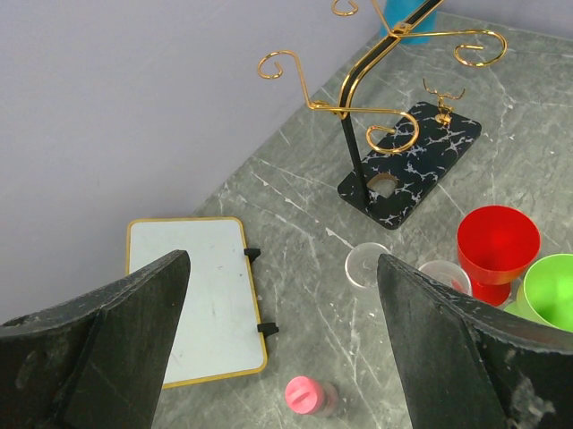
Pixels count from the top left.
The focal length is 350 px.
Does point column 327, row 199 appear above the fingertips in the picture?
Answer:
yes
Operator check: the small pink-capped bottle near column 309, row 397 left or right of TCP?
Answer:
right
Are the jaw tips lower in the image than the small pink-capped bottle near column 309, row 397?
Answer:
no
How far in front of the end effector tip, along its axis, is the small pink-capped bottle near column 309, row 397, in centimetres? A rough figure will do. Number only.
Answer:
2
